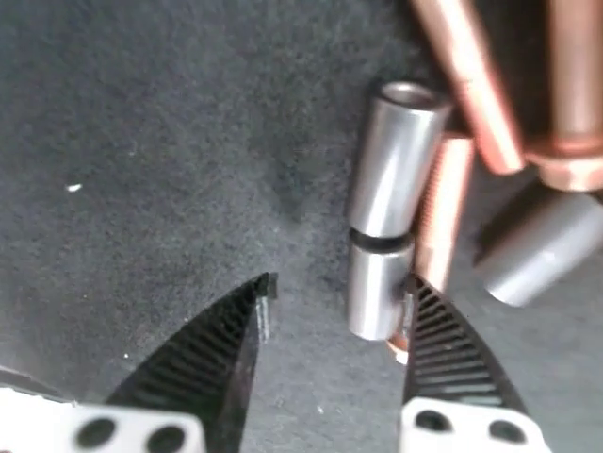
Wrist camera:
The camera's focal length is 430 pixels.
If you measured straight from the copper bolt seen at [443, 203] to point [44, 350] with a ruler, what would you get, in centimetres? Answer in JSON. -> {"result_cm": 17.9}
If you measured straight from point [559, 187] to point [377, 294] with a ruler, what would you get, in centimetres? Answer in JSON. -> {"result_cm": 5.6}
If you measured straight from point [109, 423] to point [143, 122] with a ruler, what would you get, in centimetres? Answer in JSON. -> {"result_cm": 7.9}
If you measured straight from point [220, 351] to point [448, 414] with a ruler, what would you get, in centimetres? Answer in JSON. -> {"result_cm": 4.9}
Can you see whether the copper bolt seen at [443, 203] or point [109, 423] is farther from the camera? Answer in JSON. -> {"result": "copper bolt seen at [443, 203]"}
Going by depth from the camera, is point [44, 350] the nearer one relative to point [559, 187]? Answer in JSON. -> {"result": false}
